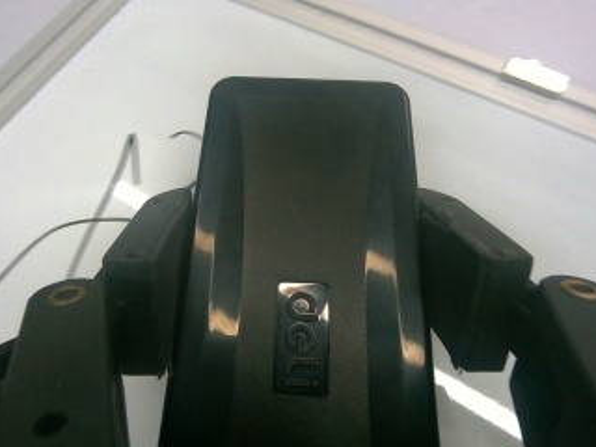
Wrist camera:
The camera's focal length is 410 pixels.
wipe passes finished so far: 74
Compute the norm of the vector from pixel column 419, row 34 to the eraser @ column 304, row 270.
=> 10.8 cm
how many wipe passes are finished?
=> 74 passes
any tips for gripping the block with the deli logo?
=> Squeeze it evenly on both long sides and keep it steady, since the glossy sides could slip.
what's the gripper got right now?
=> It's holding a dark rounded block with a logo plate, likely a whiteboard eraser, between its two fingers.
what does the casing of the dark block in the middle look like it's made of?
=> It looks like hard plastic, glossy along the sides.
